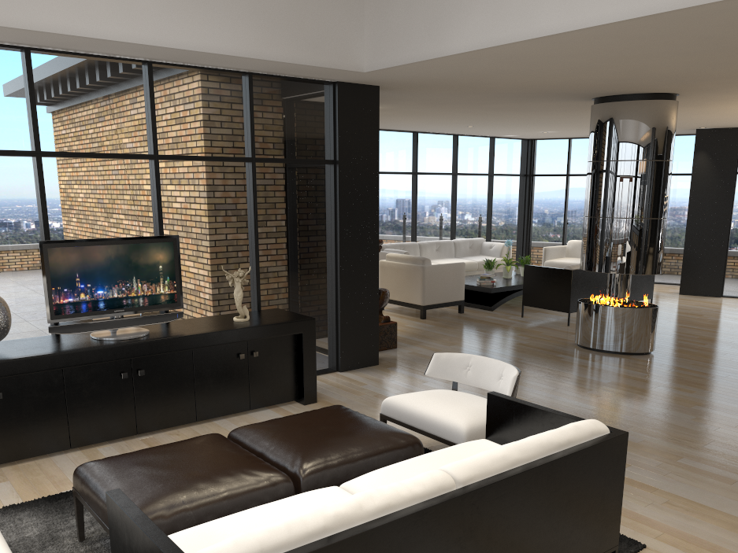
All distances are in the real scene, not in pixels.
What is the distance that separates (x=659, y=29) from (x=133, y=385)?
417 centimetres

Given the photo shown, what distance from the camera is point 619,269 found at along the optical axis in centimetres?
751

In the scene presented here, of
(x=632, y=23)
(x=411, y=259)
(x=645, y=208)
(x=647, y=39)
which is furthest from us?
(x=411, y=259)

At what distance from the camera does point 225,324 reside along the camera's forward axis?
5516mm

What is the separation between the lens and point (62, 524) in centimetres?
368

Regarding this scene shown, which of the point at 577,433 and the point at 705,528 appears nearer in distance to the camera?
the point at 577,433

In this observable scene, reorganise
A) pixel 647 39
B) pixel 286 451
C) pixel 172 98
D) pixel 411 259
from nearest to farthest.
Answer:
pixel 286 451, pixel 647 39, pixel 172 98, pixel 411 259

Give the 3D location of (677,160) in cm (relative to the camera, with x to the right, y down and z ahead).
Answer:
(566, -212, 1297)

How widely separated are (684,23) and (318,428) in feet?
10.4

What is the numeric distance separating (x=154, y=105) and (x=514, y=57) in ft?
9.04

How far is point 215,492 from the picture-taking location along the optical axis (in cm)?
309

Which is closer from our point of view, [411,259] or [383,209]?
[411,259]

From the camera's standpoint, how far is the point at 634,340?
24.7 ft

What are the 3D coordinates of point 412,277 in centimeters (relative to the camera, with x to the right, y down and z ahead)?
(61, 2, 977)

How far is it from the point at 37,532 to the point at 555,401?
411 cm

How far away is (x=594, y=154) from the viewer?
301 inches

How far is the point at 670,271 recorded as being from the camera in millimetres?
13188

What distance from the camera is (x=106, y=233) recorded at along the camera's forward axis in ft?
18.0

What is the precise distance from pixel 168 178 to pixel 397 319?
4.61 metres

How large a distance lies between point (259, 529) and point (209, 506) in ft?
3.61

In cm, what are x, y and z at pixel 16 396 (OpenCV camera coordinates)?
(-230, 79, 451)

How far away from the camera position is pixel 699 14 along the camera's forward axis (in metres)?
3.97

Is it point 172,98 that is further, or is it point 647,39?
point 172,98
